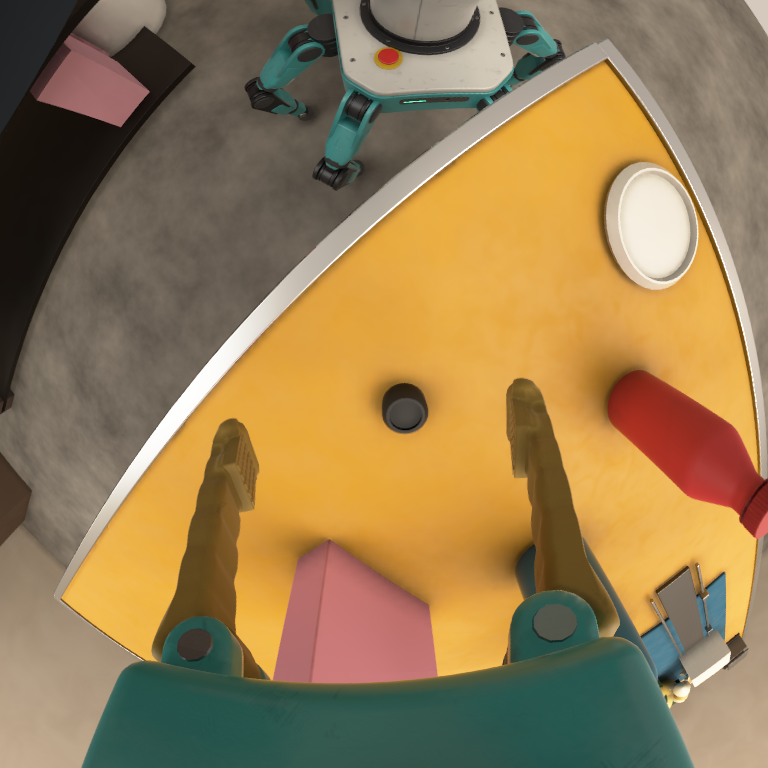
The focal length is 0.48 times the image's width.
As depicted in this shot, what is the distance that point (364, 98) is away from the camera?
48.2cm

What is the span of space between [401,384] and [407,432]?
0.036 m

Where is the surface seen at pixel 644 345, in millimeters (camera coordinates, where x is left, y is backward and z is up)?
(-231, -268, 34)

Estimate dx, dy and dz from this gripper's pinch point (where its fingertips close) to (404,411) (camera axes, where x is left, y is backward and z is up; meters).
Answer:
(-0.018, -0.091, 0.002)

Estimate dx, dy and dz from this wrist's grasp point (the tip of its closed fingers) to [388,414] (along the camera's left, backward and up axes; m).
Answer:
(-0.007, -0.087, 0.000)

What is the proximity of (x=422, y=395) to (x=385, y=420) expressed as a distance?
0.108ft

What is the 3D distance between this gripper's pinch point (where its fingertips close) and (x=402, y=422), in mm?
95

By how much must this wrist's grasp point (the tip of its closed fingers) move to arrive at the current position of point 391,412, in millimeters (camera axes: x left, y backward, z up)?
(-9, -91, 1)

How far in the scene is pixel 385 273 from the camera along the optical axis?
0.813ft

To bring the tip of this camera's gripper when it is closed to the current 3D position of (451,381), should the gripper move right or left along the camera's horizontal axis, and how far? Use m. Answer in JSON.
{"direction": "right", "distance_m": 0.055}

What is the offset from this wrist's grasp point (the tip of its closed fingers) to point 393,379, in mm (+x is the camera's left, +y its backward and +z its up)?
(-11, -101, 25)

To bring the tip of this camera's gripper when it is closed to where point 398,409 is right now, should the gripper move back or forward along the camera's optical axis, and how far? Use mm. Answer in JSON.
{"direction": "forward", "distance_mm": 90}

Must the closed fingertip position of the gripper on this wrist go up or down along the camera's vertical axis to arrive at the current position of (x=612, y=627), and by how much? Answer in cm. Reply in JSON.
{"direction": "down", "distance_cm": 2.9}

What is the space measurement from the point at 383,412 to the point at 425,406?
31mm

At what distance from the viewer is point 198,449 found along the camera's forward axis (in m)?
0.298

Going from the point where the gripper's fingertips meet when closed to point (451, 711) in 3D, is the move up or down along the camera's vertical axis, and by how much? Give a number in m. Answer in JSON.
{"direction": "down", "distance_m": 0.025}

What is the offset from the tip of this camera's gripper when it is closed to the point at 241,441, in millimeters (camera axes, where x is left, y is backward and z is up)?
(62, 17, -5)

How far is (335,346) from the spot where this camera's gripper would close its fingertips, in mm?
108

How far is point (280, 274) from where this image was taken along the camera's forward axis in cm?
96.0

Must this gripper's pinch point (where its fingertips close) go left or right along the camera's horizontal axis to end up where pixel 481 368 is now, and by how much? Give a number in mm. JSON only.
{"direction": "right", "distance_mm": 78}
